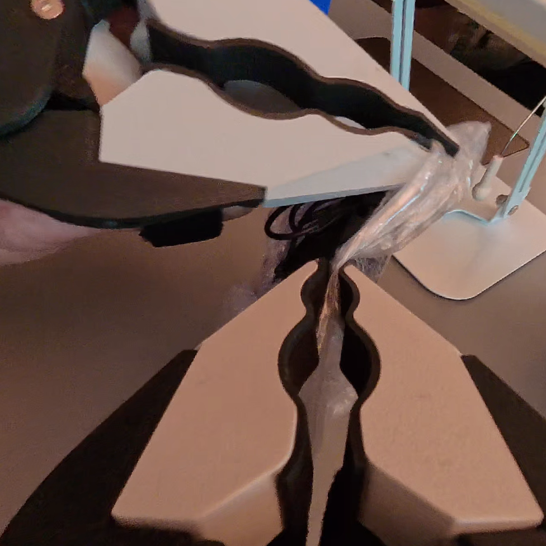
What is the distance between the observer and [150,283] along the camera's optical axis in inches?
11.83

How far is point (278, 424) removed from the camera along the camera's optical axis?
77 mm

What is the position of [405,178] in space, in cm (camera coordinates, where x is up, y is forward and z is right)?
(2.8, 13.8, 4.3)

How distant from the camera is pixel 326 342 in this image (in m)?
0.13

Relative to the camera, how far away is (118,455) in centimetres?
7.4

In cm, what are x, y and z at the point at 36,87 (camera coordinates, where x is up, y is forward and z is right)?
(4.0, 11.3, -5.1)

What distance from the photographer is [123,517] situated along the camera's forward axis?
64 millimetres

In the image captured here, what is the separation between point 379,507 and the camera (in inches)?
2.61

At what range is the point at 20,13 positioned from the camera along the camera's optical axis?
0.12 m

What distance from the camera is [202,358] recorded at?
0.309 ft

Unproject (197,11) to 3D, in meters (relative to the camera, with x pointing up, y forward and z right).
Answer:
(0.066, 0.126, -0.018)

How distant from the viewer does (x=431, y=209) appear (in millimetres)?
141

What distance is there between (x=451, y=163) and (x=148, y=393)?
11.1cm
